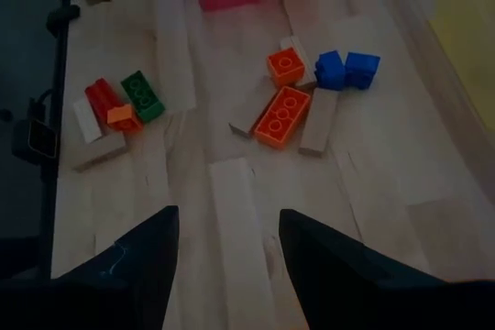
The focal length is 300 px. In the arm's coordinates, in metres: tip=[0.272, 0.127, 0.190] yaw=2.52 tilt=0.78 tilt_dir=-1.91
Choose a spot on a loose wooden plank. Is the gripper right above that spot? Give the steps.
Loose wooden plank: pixel (237, 196)
Where the gripper would land: (270, 259)
Offset right in the picture ≈ -0.030 m
Offset up in the picture ≈ 0.064 m
Picture right, in the arm's axes = (cos(yaw), sin(yaw)) = (cos(2.52), sin(2.52)) = (-0.813, 0.582)
Picture up, in the arm's axes = (-sin(yaw), cos(yaw)) = (-0.582, -0.813)
Move = offset right × picture right + offset up × picture up = -0.030 × (-0.813, 0.582) + 0.064 × (-0.582, -0.813) = (-0.013, -0.069) m
Goal = tip + move = (0.272, 0.127) + (-0.013, -0.069) = (0.259, 0.058) m
Length of the move = √((-0.013)² + (-0.069)²) = 0.070 m
Lined up (within 0.02 m)? 0.070 ≥ 0.02, so no
